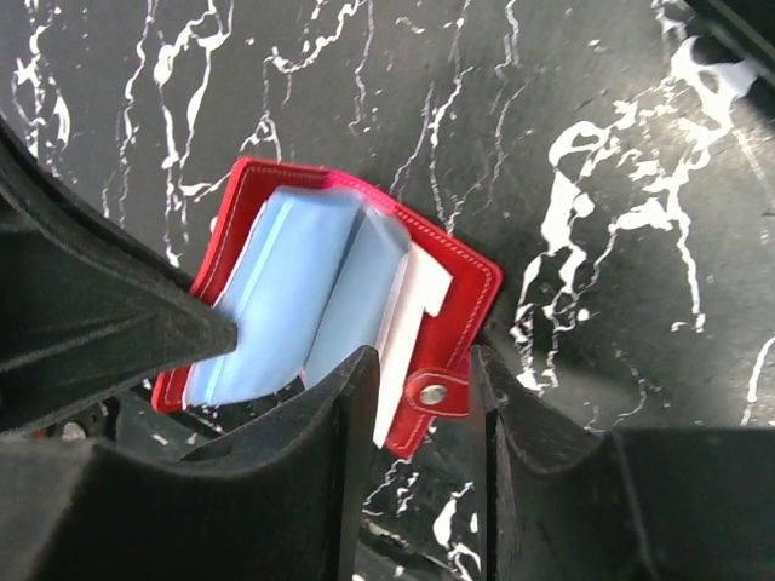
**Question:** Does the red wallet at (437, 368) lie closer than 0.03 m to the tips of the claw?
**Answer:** no

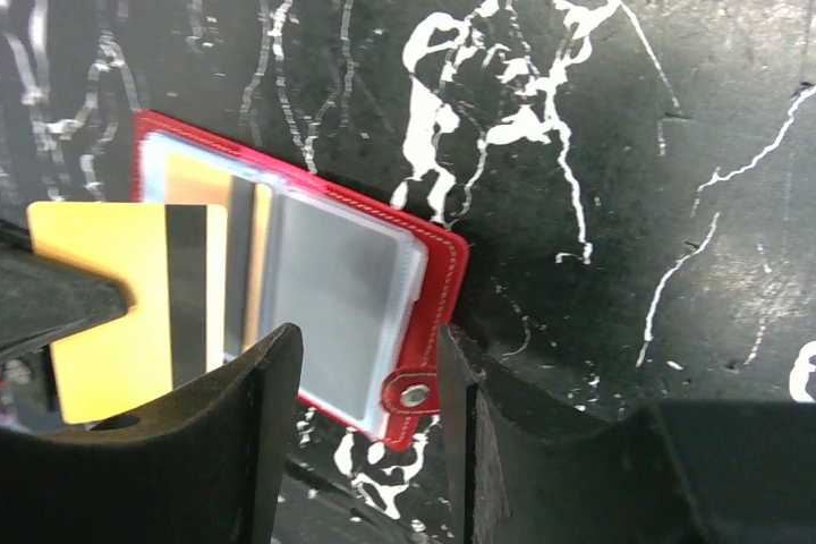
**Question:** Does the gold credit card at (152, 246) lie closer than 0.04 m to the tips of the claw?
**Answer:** no

